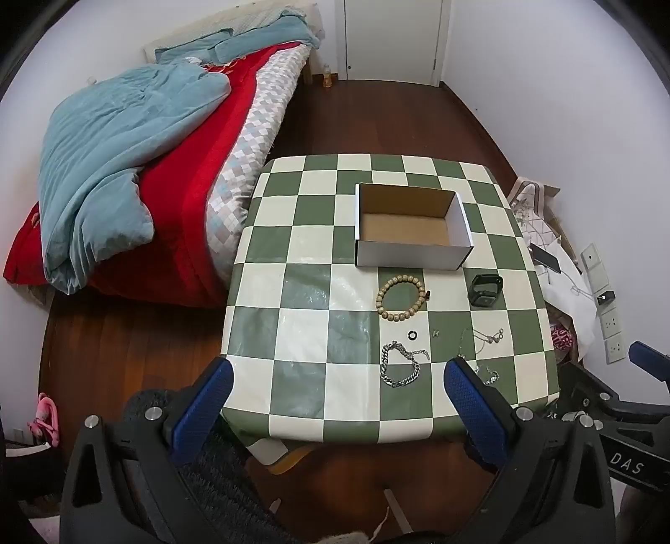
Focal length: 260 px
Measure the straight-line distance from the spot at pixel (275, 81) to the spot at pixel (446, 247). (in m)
About 1.015 m.
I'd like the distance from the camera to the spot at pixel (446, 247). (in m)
About 0.352 m.
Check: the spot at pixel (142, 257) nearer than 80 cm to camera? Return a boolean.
True
